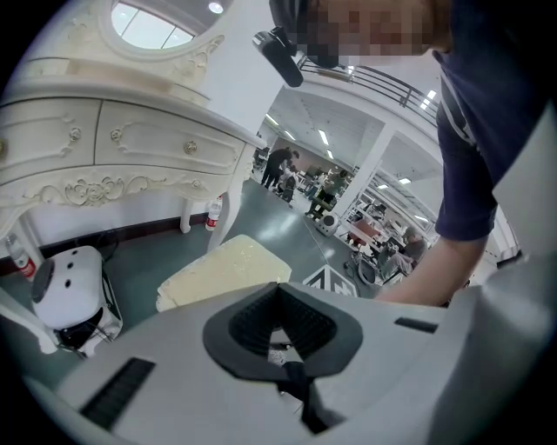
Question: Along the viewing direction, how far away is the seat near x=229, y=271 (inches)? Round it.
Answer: Around 13 in.

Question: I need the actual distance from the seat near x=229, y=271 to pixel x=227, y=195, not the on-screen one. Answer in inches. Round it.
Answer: roughly 12 in

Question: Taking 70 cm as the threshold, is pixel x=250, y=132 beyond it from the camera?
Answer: No.

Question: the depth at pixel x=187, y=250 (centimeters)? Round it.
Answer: 73 cm.

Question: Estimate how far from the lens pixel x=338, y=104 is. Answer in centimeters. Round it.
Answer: The depth is 218 cm.

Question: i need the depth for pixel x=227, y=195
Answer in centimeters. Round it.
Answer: Around 50 cm.

